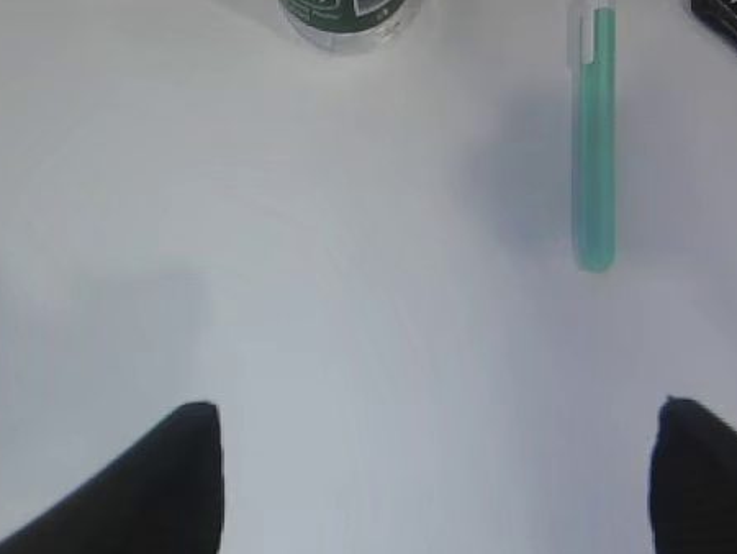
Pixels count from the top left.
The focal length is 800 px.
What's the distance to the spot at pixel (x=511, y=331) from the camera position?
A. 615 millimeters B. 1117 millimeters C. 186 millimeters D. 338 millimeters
D.
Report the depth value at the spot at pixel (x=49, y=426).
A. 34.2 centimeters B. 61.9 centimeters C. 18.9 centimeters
A.
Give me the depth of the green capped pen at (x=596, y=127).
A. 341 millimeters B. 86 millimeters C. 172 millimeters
A.
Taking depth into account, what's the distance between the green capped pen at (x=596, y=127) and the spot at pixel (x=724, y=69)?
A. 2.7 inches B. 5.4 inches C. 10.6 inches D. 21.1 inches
A.
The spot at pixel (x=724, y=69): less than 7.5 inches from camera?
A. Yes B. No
B.
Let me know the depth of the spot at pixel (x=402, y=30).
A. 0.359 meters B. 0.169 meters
A.
